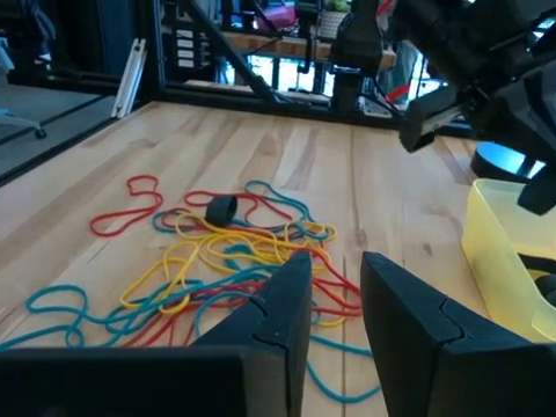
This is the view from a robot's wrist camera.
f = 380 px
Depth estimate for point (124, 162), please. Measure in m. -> 0.49
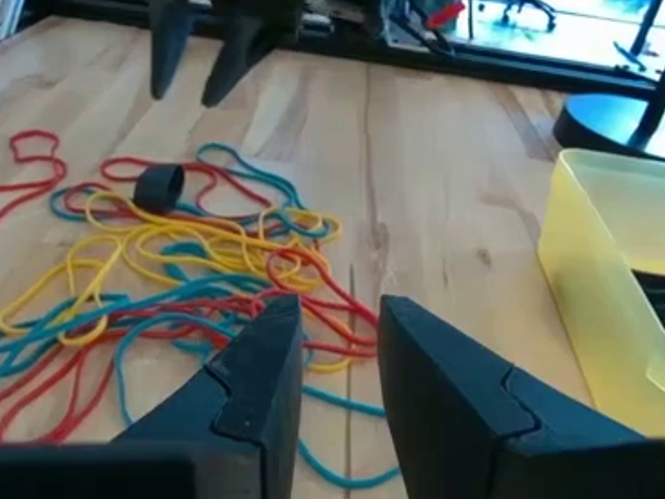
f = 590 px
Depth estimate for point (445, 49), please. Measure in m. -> 0.69
